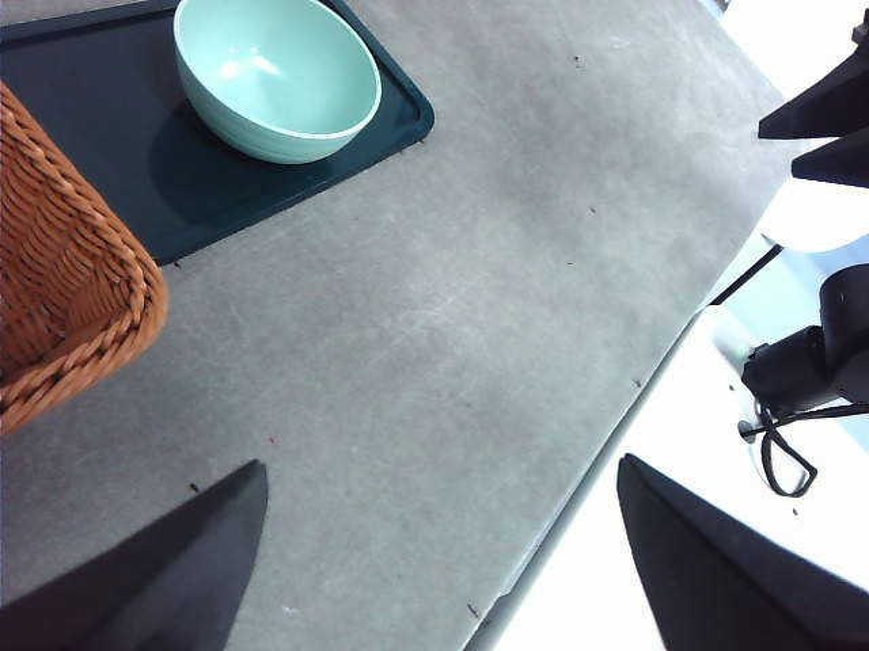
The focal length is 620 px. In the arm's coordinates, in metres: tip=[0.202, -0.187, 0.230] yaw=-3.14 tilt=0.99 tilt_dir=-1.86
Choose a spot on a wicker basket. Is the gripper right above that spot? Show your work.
Wicker basket: pixel (83, 290)
Going straight down, the gripper lands at: (263, 616)
Offset right in the picture ≈ -0.106 m
Offset up in the picture ≈ 0.120 m
Picture right, in the arm's axes = (cos(yaw), sin(yaw)) = (cos(-3.14), sin(-3.14)) = (-1.000, -0.002)
Picture up, in the arm's axes = (-sin(yaw), cos(yaw)) = (0.002, -1.000)
Move = offset right * picture right + offset up * picture up = -0.106 * (-1.000, -0.002) + 0.120 * (0.002, -1.000) = (0.106, -0.120) m
Target = tip + move = (0.202, -0.187) + (0.106, -0.120) = (0.308, -0.307) m
Length of the move = sqrt(0.106^2 + (-0.120)^2) = 0.160 m
Lined up (within 0.02 m)? 0.160 >= 0.02, so no
